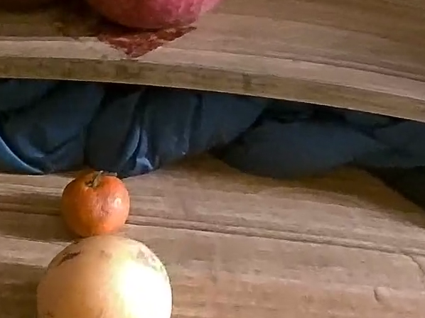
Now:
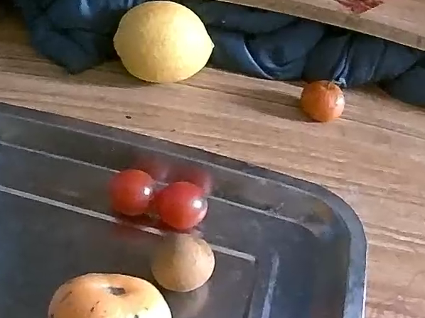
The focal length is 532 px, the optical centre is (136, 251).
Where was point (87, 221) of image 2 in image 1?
out of view
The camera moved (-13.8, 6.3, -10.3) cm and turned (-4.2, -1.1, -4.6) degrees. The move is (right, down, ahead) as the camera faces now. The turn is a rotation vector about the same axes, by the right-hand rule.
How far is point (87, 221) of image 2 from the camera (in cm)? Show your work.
Match in image 1: out of view, so can't triangulate
Depth ≈ 27.6 cm
